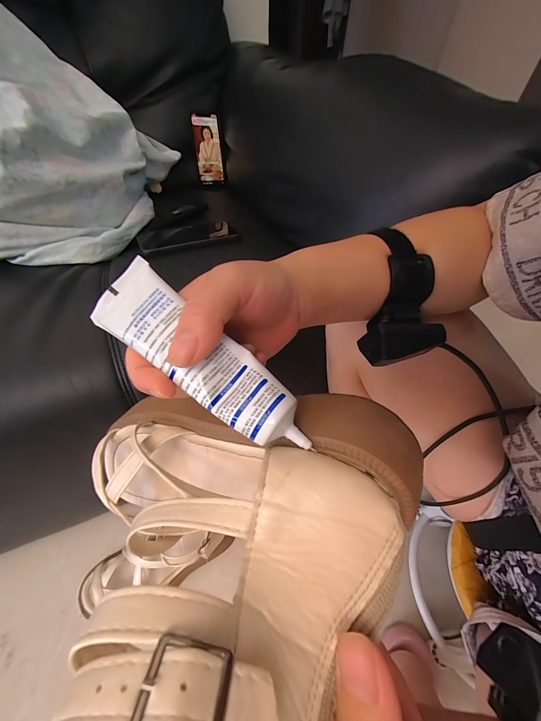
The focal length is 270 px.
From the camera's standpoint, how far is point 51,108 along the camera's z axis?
374 millimetres

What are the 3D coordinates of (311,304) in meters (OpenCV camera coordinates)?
(0.030, -0.041, 0.199)

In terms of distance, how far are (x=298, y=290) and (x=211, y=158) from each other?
2.321ft

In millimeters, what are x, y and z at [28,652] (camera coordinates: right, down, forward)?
(-376, 454, 422)

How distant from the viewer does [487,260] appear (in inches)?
8.85

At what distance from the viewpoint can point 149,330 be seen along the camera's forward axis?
0.473 feet

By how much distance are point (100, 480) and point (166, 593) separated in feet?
0.510

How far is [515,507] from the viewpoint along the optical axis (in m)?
0.296

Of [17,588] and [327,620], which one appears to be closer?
[327,620]

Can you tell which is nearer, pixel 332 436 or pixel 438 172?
pixel 332 436

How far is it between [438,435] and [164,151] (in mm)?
778

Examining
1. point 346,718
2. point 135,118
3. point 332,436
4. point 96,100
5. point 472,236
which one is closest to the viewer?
point 346,718

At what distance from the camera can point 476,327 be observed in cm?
28.7

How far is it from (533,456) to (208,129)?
0.861m

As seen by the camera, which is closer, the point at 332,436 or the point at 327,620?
the point at 327,620

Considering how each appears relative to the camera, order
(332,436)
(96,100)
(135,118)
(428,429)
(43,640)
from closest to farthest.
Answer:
1. (332,436)
2. (428,429)
3. (43,640)
4. (96,100)
5. (135,118)

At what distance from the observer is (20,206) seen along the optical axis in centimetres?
34.5

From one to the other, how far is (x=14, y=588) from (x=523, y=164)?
93.3cm

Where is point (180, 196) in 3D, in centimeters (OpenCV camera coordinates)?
(-20.8, -38.1, 63.2)

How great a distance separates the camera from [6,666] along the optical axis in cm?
41.0

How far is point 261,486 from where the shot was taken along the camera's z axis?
4.68 inches

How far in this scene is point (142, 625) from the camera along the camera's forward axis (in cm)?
8.2

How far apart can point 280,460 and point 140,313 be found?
4.16 inches
